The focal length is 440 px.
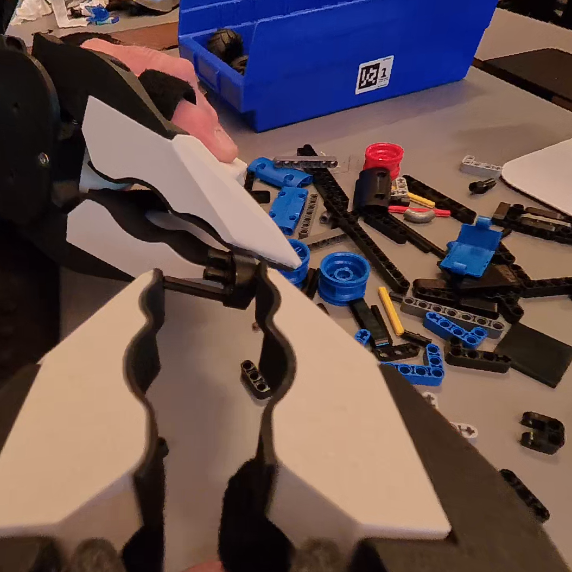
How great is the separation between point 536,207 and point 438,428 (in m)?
0.342

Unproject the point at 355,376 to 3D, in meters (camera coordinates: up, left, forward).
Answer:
(-0.019, -0.013, 0.093)

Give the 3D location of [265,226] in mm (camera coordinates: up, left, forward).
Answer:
(22, 10, 166)

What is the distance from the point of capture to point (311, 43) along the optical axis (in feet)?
1.411

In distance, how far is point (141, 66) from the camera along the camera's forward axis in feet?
0.647

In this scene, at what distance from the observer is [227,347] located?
0.858 ft

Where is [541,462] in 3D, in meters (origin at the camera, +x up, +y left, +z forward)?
(-0.082, -0.113, 0.220)

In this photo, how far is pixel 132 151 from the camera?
0.165 m

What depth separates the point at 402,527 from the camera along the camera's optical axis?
0.212 feet

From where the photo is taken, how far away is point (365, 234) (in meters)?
0.326

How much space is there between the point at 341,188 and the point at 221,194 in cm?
23.1

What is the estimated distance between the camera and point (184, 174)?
161 millimetres

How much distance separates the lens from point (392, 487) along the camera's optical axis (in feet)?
0.230

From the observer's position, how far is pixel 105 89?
0.163 meters
